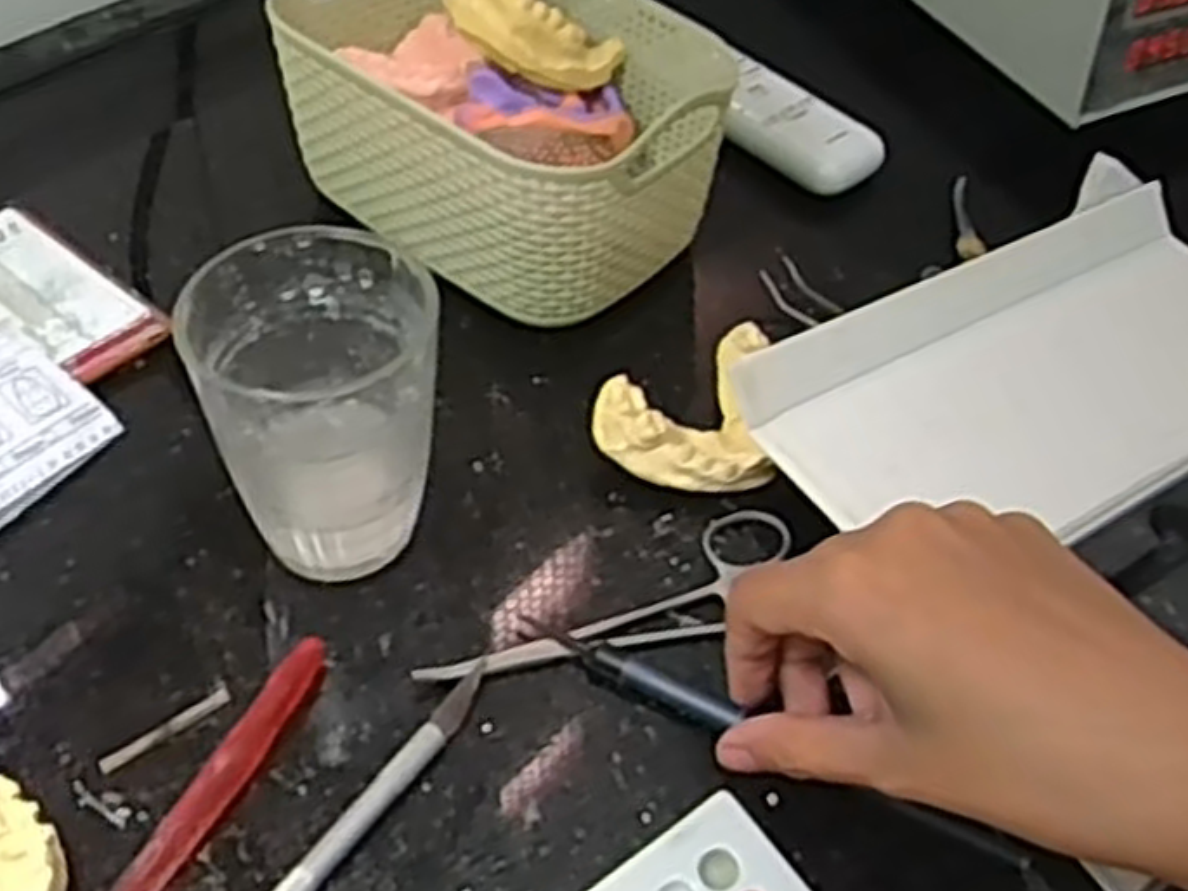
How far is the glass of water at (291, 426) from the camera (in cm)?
36.9
